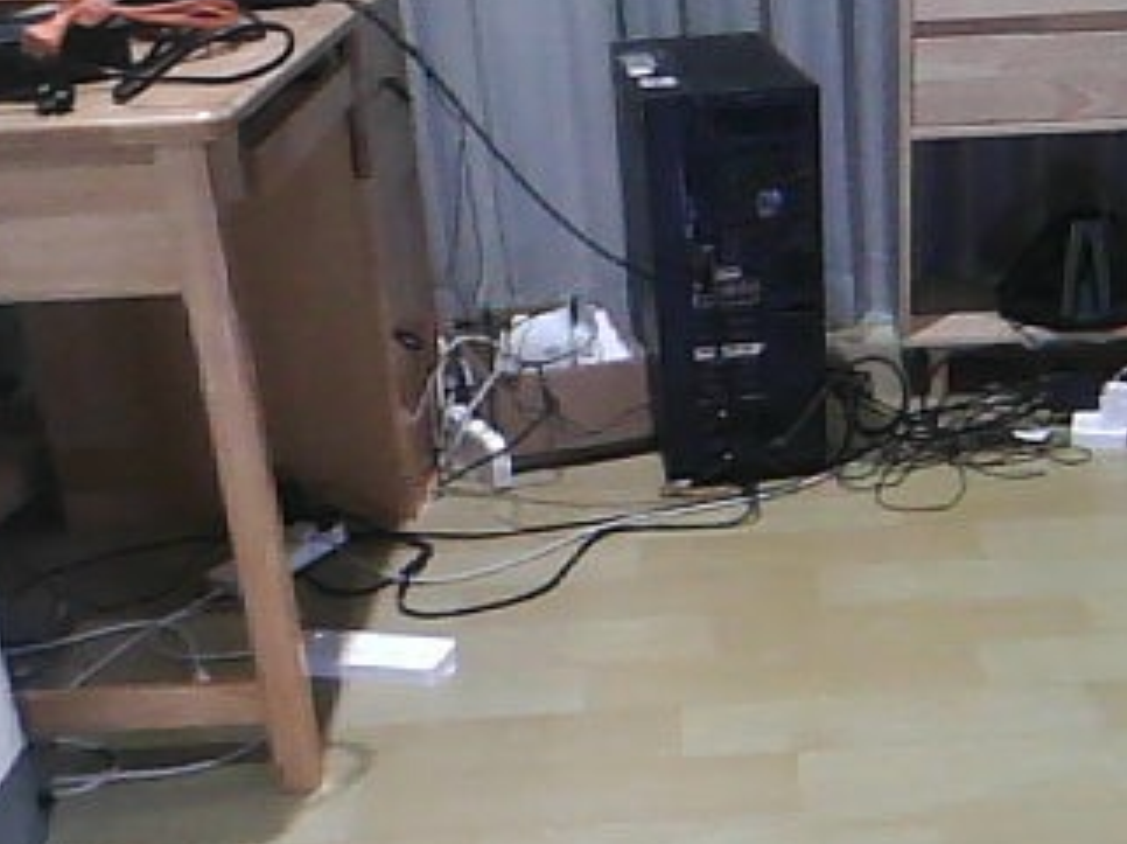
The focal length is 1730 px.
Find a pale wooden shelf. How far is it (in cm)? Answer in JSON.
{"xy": [1114, 71], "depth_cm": 270.0}
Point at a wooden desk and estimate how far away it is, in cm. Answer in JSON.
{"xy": [117, 155], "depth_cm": 161.0}
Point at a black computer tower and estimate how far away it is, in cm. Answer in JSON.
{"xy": [719, 250], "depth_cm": 249.6}
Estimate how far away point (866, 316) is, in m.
3.312
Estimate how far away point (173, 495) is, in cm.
254.7
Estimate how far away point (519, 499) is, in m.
2.649
